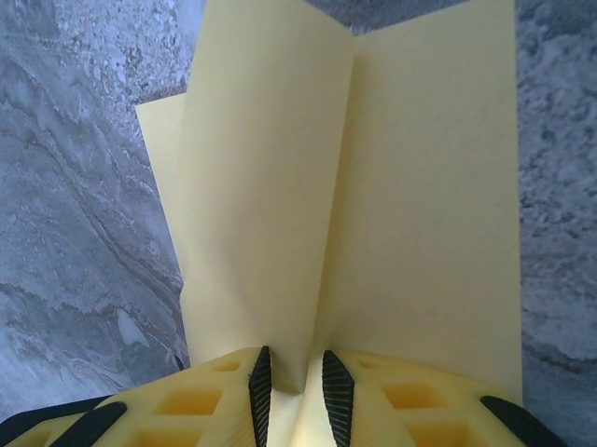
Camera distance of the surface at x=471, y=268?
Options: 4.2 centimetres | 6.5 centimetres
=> 6.5 centimetres
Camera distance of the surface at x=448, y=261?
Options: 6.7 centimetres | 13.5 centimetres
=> 6.7 centimetres
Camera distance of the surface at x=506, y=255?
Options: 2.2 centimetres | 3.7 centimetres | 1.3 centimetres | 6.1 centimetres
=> 6.1 centimetres
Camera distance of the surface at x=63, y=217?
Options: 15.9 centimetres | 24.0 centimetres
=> 15.9 centimetres
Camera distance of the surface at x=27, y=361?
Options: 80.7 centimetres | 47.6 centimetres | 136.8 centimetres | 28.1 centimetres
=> 28.1 centimetres
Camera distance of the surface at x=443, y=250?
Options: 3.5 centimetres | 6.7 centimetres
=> 6.7 centimetres
